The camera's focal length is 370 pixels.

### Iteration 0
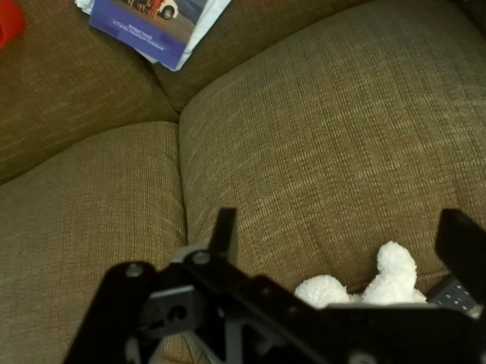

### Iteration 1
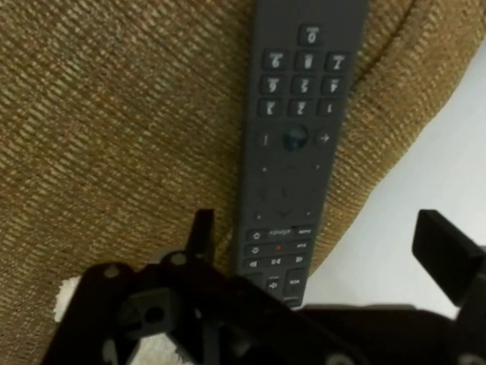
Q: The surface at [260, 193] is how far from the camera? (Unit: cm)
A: about 17.7 cm
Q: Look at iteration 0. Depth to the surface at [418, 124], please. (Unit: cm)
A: about 43.9 cm
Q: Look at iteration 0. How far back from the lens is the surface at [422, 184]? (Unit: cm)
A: about 42.0 cm
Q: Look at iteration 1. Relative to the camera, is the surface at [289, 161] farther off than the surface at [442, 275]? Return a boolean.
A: true
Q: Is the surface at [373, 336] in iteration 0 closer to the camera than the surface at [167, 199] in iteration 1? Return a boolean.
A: true
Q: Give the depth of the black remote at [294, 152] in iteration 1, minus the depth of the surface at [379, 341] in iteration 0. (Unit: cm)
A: 8.9 cm
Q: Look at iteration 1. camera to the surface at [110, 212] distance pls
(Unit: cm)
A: about 18.3 cm
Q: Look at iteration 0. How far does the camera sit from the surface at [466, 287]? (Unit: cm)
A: about 13.2 cm
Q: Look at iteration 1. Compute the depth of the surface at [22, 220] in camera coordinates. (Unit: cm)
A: about 18.0 cm
